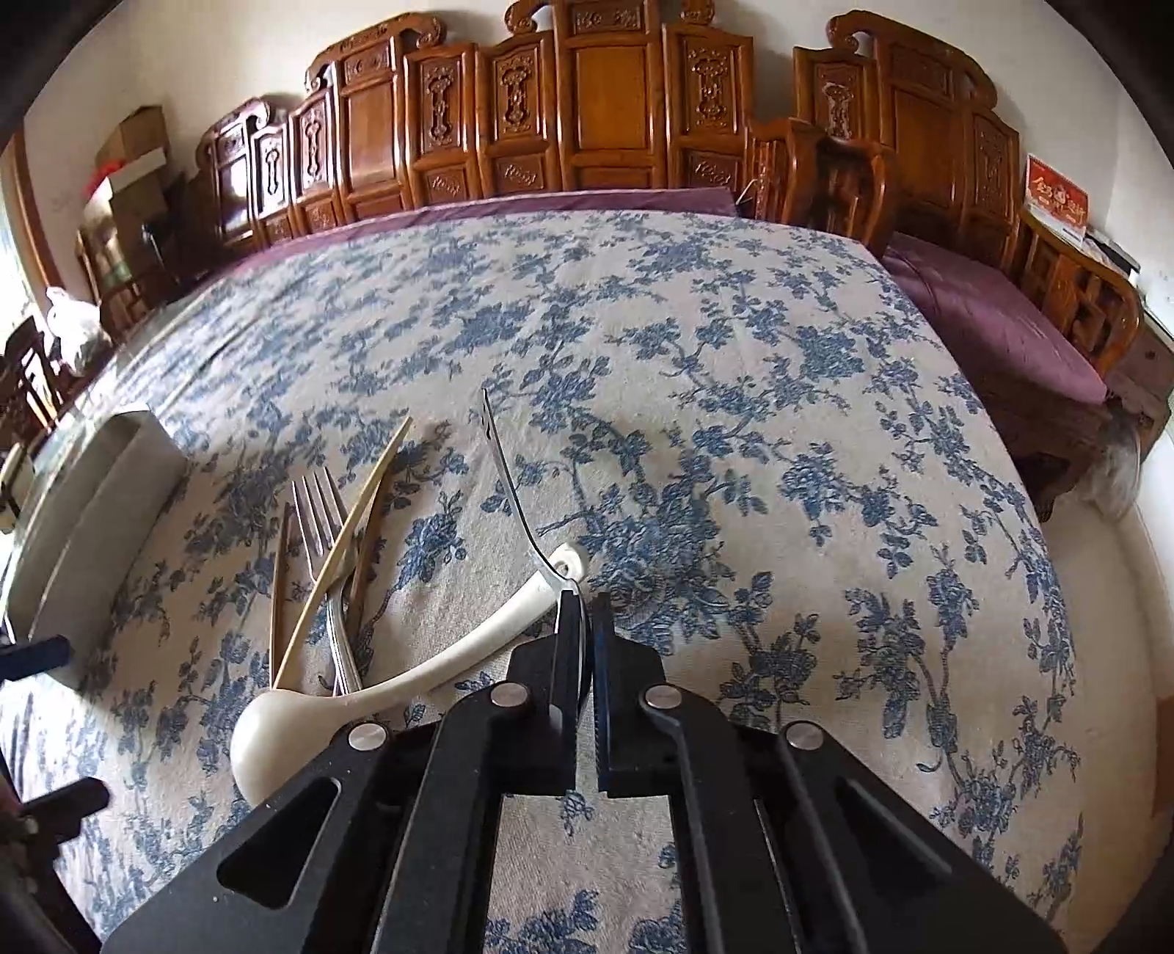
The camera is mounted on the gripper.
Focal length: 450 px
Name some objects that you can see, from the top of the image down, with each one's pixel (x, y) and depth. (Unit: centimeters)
1. purple seat cushion: [716, 201], 79.6 cm
2. blue floral tablecloth: [780, 482], 19.1 cm
3. metal fork: [321, 515], 19.9 cm
4. wooden chopstick: [337, 553], 17.5 cm
5. wooden chopstick: [360, 581], 17.1 cm

